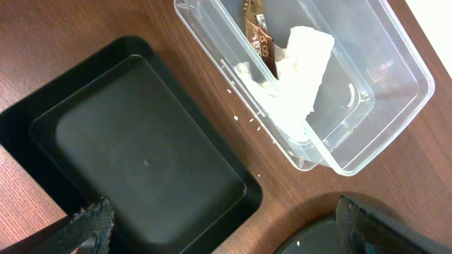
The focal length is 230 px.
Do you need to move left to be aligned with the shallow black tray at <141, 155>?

Yes

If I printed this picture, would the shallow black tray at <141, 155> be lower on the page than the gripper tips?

No.

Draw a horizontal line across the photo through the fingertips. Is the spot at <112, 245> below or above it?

In the photo, the spot at <112, 245> is below the fingertips.

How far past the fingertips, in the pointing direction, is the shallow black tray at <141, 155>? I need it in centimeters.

Around 18.7 cm forward.

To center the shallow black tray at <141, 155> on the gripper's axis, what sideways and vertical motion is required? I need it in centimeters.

It's 11.3 cm left and 9.6 cm down.

